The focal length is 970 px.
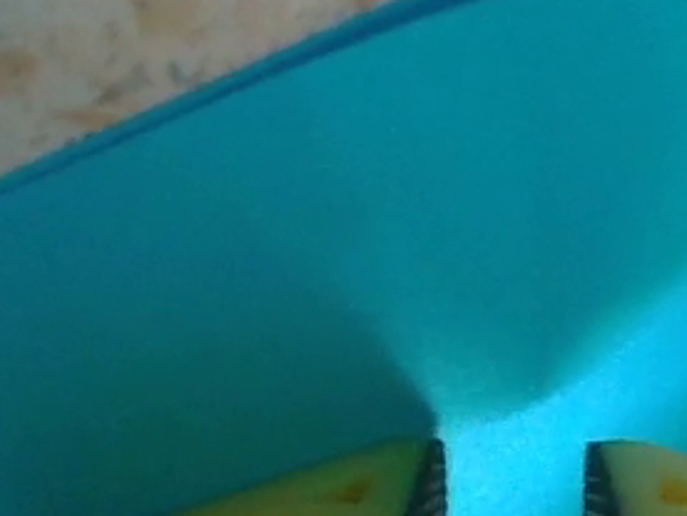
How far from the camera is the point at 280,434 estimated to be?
0.255 feet

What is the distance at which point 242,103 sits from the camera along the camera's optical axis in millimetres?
58

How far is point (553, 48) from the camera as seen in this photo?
6.7 cm

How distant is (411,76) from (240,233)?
1.5 centimetres

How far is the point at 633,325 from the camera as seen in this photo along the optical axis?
3.88 inches

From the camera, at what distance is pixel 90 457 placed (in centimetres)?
6.9

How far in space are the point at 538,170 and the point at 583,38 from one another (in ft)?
0.037

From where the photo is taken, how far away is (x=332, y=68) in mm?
59

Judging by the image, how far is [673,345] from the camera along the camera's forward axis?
107mm

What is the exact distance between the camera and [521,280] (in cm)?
8.2

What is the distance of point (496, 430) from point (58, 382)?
0.046 meters

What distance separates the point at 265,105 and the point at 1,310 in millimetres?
18

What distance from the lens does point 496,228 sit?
0.076 metres

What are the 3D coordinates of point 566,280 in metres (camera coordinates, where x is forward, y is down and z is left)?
(0.086, 0.002, -0.020)

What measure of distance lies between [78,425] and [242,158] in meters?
0.020

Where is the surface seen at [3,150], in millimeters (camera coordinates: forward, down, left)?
(54, -6, 18)

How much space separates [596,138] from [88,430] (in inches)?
1.67

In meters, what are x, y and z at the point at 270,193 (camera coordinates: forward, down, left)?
(0.062, -0.004, 0.004)
